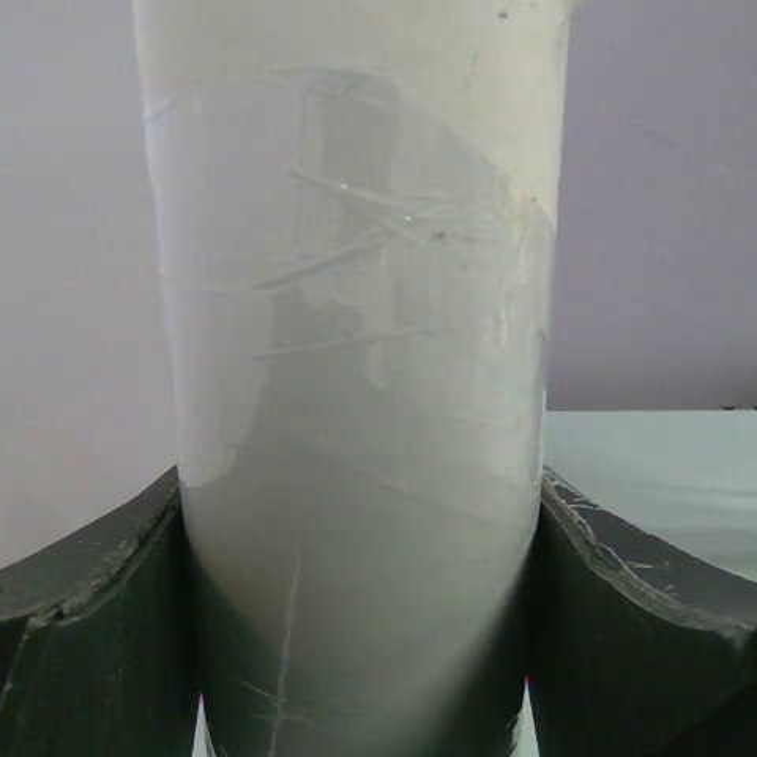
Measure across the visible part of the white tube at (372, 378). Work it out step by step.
Physical span ≈ 5.2 cm
Edge pixels: (175, 378), (543, 378)
Span in pixels = 543 - 175 = 368 px
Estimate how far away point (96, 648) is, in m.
0.076
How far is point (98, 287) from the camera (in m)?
0.841
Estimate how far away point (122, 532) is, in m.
0.096
